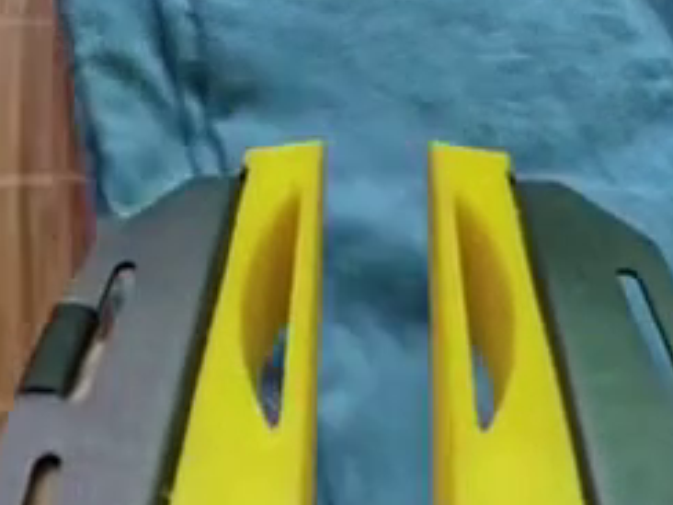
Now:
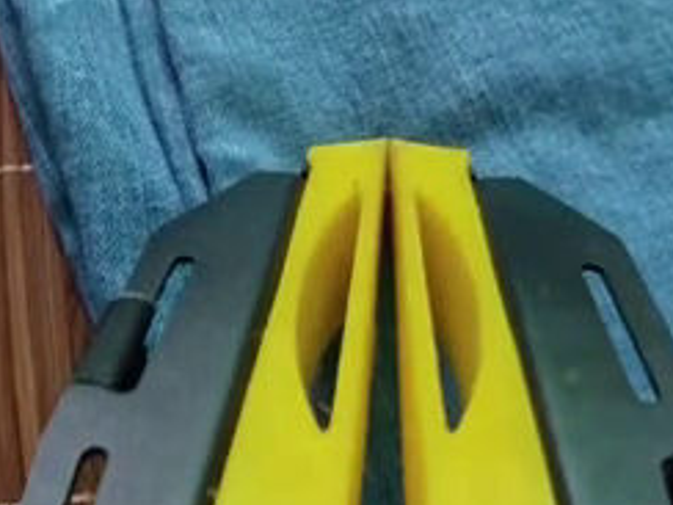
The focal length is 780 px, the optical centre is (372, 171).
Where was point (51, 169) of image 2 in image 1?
out of view
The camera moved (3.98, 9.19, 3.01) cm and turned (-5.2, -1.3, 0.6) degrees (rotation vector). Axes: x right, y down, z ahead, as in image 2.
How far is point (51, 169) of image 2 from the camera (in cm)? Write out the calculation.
In image 1: out of view, so can't triangulate
Depth ≈ 13.6 cm
